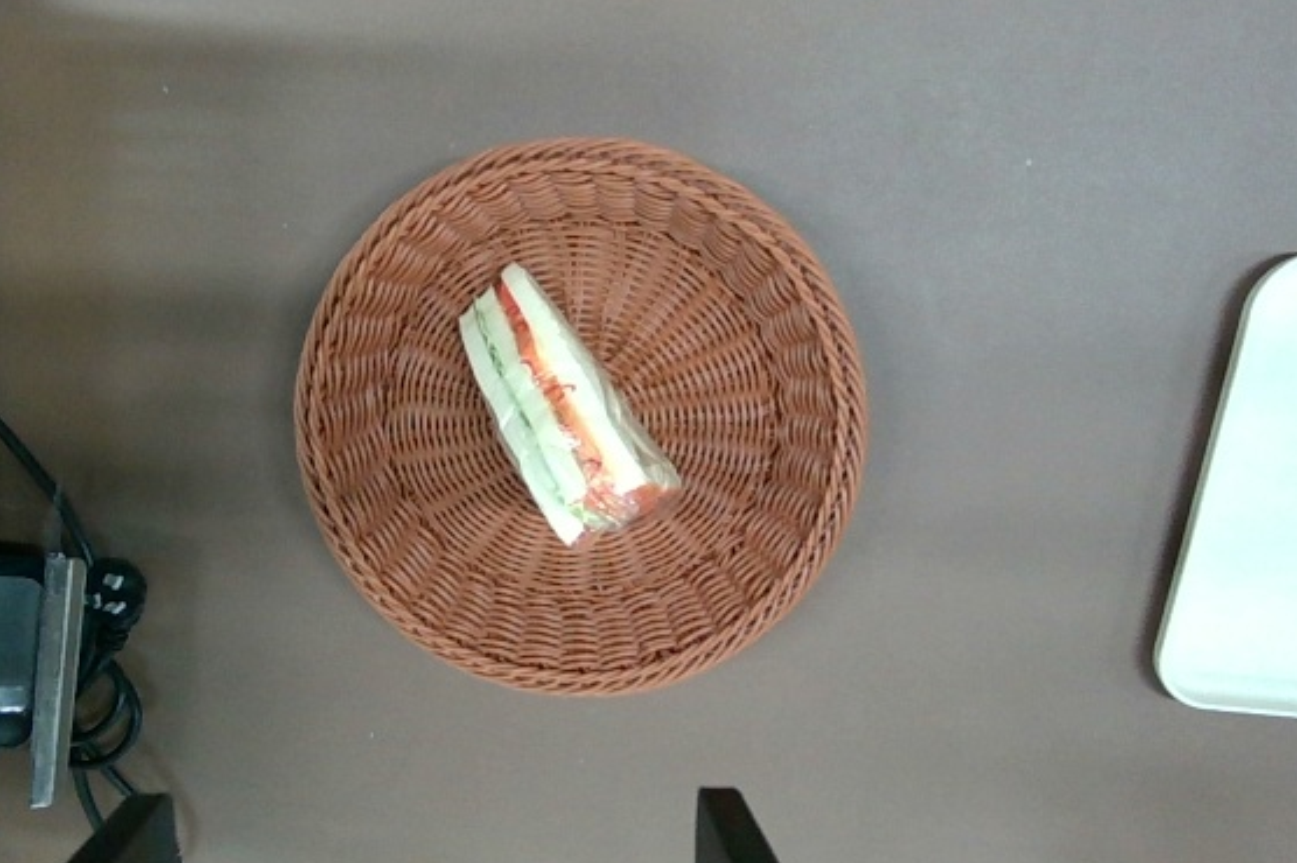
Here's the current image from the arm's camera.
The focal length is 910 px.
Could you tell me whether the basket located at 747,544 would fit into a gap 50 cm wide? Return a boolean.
True
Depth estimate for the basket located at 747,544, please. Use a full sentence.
In camera coordinates, the basket located at 747,544 has a depth of 50.0 cm.
